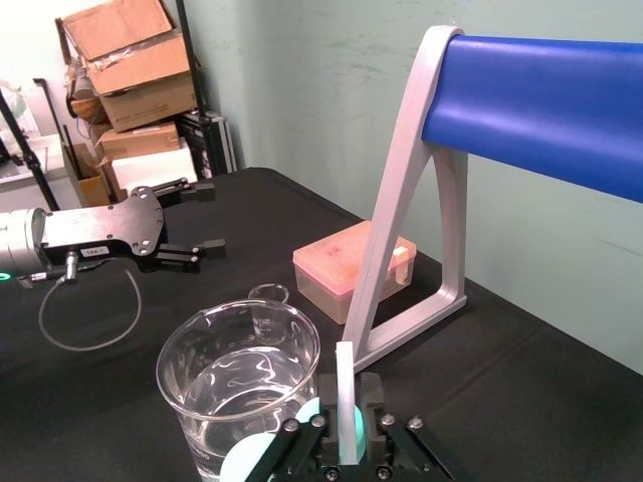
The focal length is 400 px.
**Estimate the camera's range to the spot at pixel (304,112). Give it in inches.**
The depth is 45.5 in.

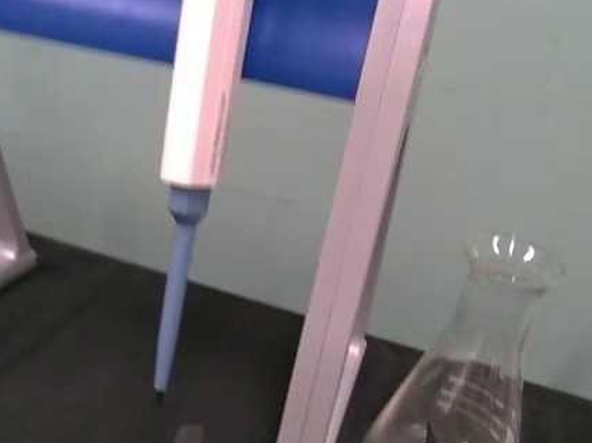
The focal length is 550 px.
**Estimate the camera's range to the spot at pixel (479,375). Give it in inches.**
The depth is 9.5 in.

